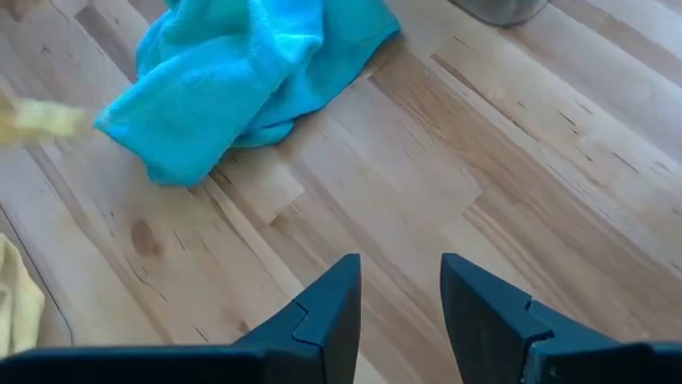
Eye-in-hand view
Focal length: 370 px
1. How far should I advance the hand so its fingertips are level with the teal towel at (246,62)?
Ignoring sideways offset, the teal towel at (246,62) is ahead of the fingertips along the approach axis by 16 centimetres.
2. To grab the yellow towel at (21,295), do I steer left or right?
Compared with the jaws, the yellow towel at (21,295) is off to the left.
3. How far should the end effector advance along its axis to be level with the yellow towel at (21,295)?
The fingertips would draw level with the yellow towel at (21,295) after a forward move of 12 centimetres.
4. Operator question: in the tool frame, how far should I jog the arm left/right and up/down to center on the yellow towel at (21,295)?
Aligning the claw with the yellow towel at (21,295) in the tool frame takes 25 centimetres left and 9 centimetres down.
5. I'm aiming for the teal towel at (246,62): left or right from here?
Compared with the jaws, the teal towel at (246,62) is off to the left.
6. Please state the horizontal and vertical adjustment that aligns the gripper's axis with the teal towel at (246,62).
In the gripper's frame, pointing the fingers straight at the teal towel at (246,62) calls for a shift of 9 centimetres left and 6 centimetres up.
